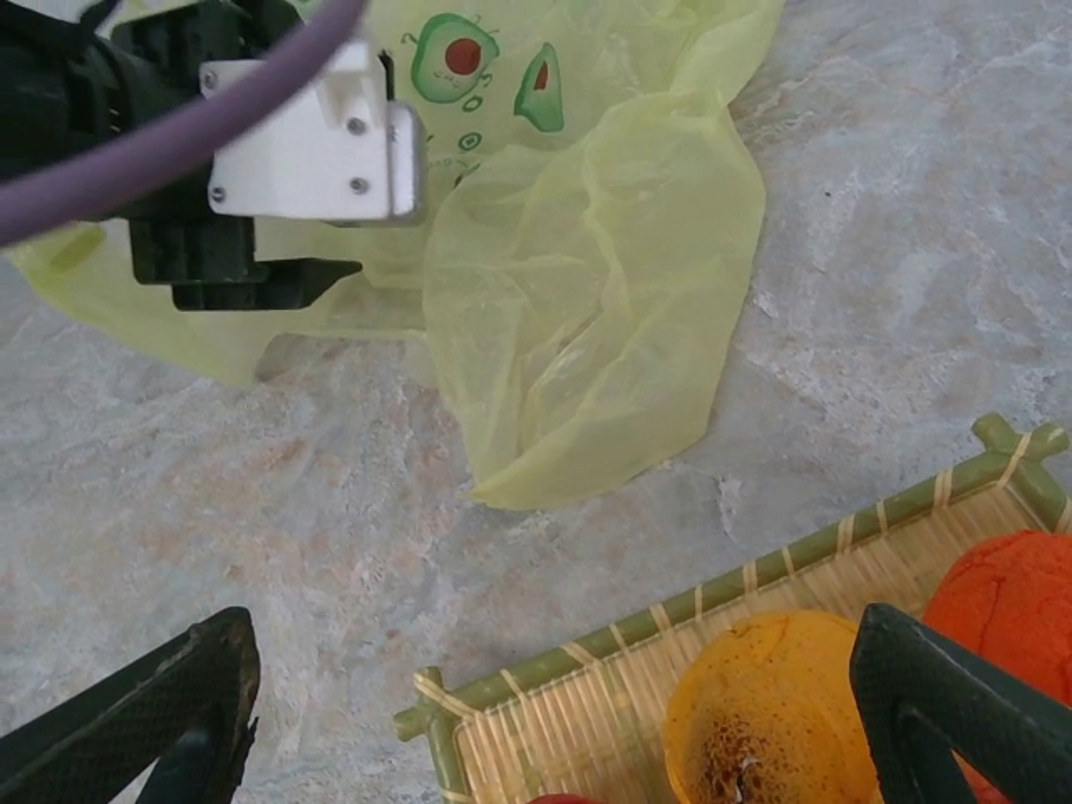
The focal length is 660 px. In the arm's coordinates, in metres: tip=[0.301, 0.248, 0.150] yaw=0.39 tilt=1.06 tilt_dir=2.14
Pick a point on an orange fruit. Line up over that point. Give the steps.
Orange fruit: at (1022, 610)
Spot straight below the gripper: (670, 725)
Offset right in the picture ≈ 0.084 m
Offset up in the picture ≈ 0.017 m
Picture right, in the arm's axes = (cos(yaw), sin(yaw)) = (cos(0.39), sin(0.39)) = (0.925, 0.380)
Picture up, in the arm's axes = (-sin(yaw), cos(yaw)) = (-0.380, 0.925)
Move = offset right × picture right + offset up × picture up = 0.084 × (0.925, 0.380) + 0.017 × (-0.380, 0.925) = (0.071, 0.048) m
Goal = tip + move = (0.301, 0.248) + (0.071, 0.048) = (0.372, 0.296) m
Distance to move = √(0.071² + 0.048²) = 0.086 m
Lined up before the move (within 0.02 m)? 0.086 ≥ 0.02, so no
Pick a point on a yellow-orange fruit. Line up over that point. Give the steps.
Yellow-orange fruit: at (762, 711)
Spot straight below the gripper: (670, 725)
Offset right in the picture ≈ 0.025 m
Offset up in the picture ≈ -0.003 m
Picture right, in the arm's axes = (cos(yaw), sin(yaw)) = (cos(0.39), sin(0.39)) = (0.925, 0.380)
Picture up, in the arm's axes = (-sin(yaw), cos(yaw)) = (-0.380, 0.925)
Move = offset right × picture right + offset up × picture up = 0.025 × (0.925, 0.380) + (-0.003) × (-0.380, 0.925) = (0.024, 0.007) m
Goal = tip + move = (0.301, 0.248) + (0.024, 0.007) = (0.325, 0.255) m
Distance to move = √(0.024² + 0.007²) = 0.025 m
Lined up before the move (within 0.02 m)? 0.025 ≥ 0.02, so no
